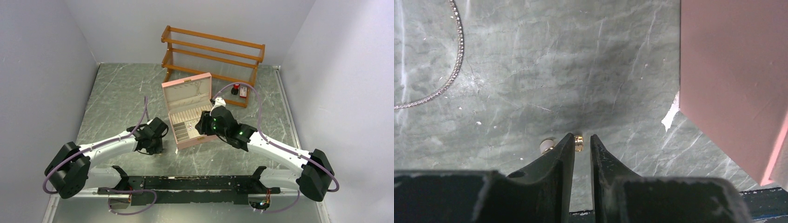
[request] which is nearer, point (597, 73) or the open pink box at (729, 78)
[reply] open pink box at (729, 78)
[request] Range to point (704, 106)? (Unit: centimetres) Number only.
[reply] 13.0
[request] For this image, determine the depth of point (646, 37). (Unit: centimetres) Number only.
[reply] 13.1
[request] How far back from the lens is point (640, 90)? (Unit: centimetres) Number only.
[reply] 15.1
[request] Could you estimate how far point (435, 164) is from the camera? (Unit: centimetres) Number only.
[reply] 15.4
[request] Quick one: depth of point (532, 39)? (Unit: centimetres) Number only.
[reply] 12.0
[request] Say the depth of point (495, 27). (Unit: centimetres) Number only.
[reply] 11.3
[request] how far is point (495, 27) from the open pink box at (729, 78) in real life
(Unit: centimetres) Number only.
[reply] 12.9
